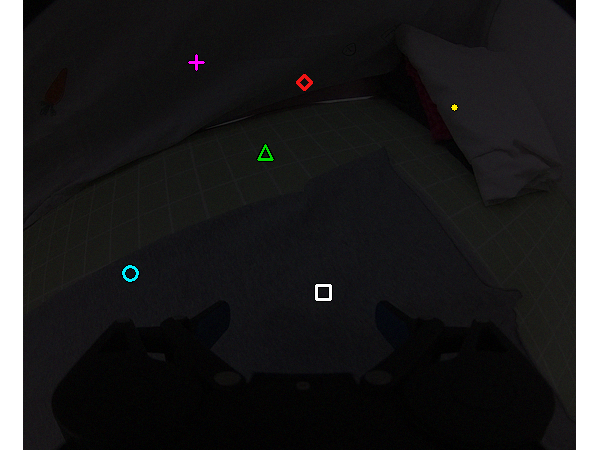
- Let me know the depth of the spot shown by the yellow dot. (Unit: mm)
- Somewhere near 274 millimetres.
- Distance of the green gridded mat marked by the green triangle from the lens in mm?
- Looks like 302 millimetres.
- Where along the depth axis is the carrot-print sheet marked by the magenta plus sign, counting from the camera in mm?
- Estimated at 243 millimetres.
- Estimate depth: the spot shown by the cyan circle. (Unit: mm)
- About 197 millimetres.
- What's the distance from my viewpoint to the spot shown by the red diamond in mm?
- 345 millimetres, roughly.
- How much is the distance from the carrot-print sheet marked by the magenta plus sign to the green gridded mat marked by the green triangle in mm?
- approx 153 millimetres
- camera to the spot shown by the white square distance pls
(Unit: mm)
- Depth: 196 millimetres.
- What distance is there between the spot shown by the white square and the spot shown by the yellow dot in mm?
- Roughly 297 millimetres.
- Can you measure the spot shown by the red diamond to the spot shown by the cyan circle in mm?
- Best guess: 349 millimetres.
